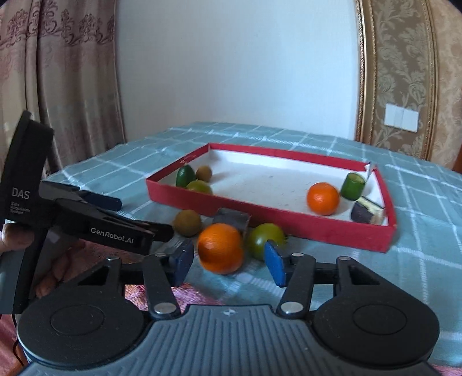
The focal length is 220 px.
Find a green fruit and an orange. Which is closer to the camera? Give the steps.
Green fruit: pixel (267, 231), depth ~ 18.8 cm
Orange: pixel (220, 251), depth ~ 16.3 cm
Depths: 16.3 < 18.8
Closer to the camera: orange
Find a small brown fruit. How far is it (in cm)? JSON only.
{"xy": [204, 171], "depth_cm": 33.3}
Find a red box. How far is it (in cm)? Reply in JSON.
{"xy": [331, 230], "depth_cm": 19.7}
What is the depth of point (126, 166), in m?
0.433
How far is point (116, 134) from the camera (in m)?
1.142
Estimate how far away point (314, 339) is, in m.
0.042
